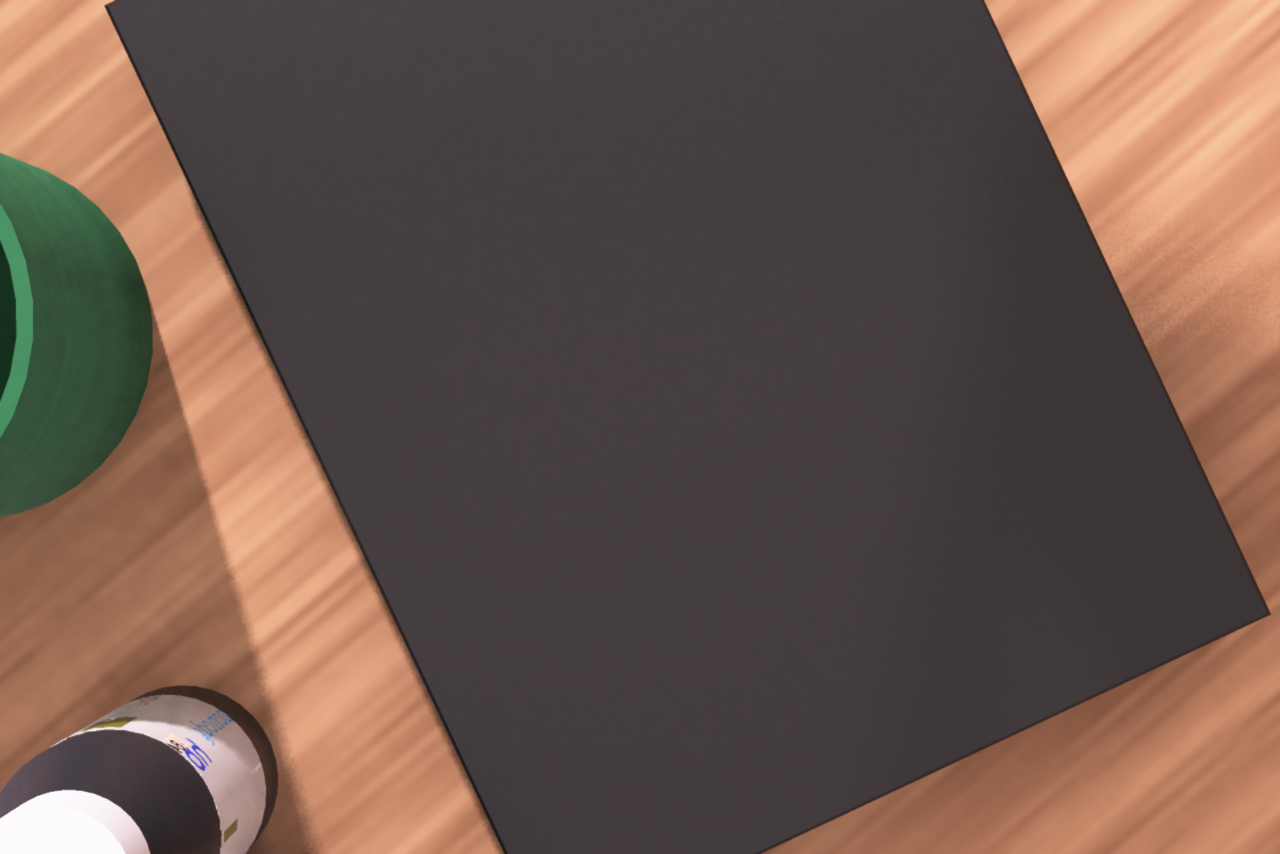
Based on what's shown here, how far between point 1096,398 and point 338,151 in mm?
166

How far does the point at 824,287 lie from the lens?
410mm

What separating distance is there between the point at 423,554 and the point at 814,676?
0.281ft

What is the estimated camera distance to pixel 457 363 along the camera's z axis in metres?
0.41

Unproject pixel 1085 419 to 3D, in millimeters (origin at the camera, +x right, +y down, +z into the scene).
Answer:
(93, -2, 411)

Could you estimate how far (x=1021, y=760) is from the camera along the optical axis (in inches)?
17.42

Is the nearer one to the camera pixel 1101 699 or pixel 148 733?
pixel 148 733

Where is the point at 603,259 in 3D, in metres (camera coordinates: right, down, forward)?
(-0.008, -0.035, 0.410)

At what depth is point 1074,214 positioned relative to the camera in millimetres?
410

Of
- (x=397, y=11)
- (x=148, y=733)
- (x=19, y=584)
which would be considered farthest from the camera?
(x=19, y=584)

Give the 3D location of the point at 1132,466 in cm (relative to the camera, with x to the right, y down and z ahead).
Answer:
(10.3, 0.8, 41.1)

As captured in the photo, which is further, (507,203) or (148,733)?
(507,203)

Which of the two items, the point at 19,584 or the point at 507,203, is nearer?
the point at 507,203

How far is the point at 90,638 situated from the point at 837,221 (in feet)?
0.62

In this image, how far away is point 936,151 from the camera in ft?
1.35

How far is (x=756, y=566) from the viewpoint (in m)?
0.41

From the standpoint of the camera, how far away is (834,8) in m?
0.41

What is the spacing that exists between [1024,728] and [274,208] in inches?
7.50

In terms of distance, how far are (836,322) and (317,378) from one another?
109 millimetres

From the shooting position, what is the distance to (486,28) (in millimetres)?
410

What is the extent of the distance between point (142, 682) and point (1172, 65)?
0.883ft

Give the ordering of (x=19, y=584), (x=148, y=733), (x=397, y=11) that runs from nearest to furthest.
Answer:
(x=148, y=733)
(x=397, y=11)
(x=19, y=584)

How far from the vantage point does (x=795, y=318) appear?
0.41 m
